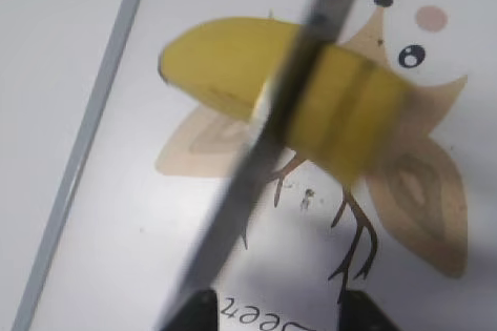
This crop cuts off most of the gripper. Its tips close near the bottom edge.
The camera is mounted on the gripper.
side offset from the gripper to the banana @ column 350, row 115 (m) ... right by 0.028
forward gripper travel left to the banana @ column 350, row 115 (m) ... 0.088
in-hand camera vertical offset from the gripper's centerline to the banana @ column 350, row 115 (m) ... up by 0.030
